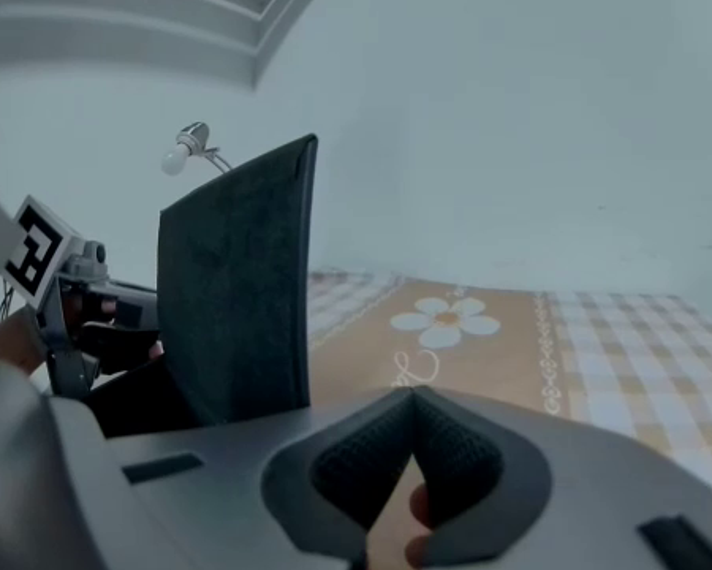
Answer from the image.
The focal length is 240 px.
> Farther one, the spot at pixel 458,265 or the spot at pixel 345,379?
the spot at pixel 458,265
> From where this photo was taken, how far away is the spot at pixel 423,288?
approximately 52.1 centimetres
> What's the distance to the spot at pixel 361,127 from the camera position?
approximately 54.0 centimetres
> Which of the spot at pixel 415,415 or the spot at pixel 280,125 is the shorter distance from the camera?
the spot at pixel 415,415
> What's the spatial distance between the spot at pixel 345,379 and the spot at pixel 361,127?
approximately 57.5 centimetres
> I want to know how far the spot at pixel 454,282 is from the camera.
approximately 52.0 centimetres
